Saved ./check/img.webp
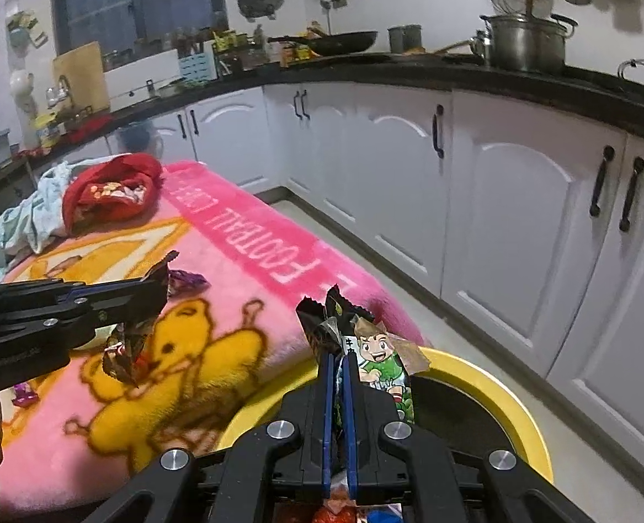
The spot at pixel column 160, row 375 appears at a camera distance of ten inches.
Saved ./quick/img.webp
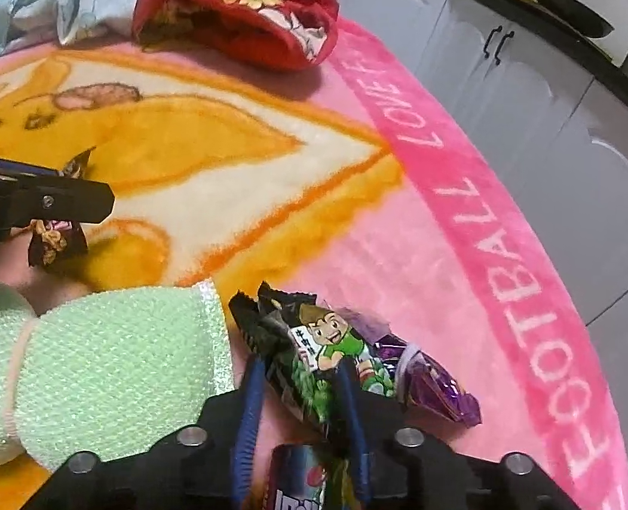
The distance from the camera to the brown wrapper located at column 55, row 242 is six inches.
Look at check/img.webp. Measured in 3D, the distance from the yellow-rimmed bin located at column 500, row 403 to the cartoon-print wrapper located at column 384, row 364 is eight inches.
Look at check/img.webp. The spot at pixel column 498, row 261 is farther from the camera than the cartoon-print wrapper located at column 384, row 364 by twenty-two inches.
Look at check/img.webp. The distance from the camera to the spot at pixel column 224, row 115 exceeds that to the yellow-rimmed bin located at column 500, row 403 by fifty-one inches.
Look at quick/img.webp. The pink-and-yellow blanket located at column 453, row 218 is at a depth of ten inches.
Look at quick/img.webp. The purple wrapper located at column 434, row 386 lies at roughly five inches from the camera.
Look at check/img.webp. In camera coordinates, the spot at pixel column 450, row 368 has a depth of eleven inches.
